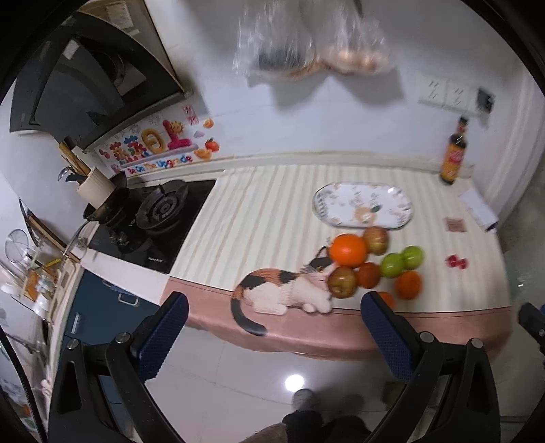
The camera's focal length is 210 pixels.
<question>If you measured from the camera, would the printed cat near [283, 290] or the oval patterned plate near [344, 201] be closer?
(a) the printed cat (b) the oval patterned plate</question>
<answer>a</answer>
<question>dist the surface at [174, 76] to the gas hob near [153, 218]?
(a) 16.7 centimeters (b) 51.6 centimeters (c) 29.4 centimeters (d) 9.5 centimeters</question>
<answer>b</answer>
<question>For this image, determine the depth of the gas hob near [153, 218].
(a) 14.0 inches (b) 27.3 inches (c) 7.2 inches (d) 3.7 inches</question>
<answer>b</answer>
